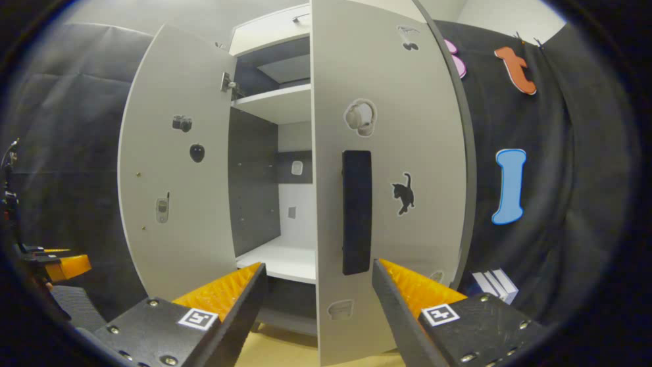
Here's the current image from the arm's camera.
Prompt: How far into the scene is the spot at pixel (x=209, y=232), counting from the camera?
Response: 14.5 in

Prompt: Estimate how far from the lens the spot at pixel (x=468, y=104) is.
Response: 22.3 in

Prompt: Which is at a greater distance from the camera, the spot at pixel (x=428, y=98) or the spot at pixel (x=470, y=106)?
Response: the spot at pixel (x=470, y=106)

Prompt: So how far away from us is the spot at pixel (x=485, y=162) in this picture?
Response: 22.6 in

Prompt: Compute the norm of the vector from the spot at pixel (x=193, y=128) to the spot at pixel (x=468, y=104).
Response: 32.0 in

Prompt: The spot at pixel (x=166, y=46) closer than 20 in to the lens?
Response: yep

Prompt: I'm checking: the spot at pixel (x=193, y=128) further than 22 in from the camera?
Response: nope

Prompt: Tell me how far it is between the spot at pixel (x=209, y=232) and the spot at pixel (x=428, y=98).
Response: 19.1 in

